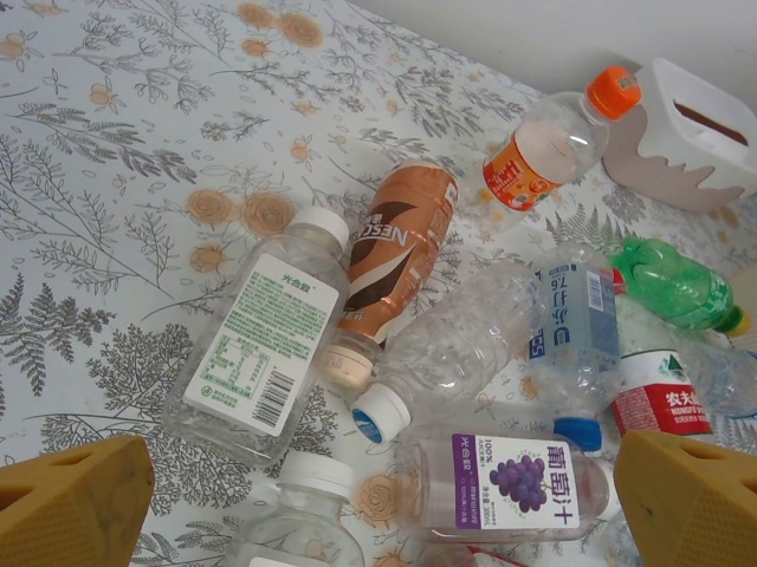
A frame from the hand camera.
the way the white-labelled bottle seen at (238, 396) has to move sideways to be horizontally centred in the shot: right.
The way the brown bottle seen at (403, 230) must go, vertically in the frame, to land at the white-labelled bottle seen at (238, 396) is down.
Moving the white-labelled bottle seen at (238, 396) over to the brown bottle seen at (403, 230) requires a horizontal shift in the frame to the right.
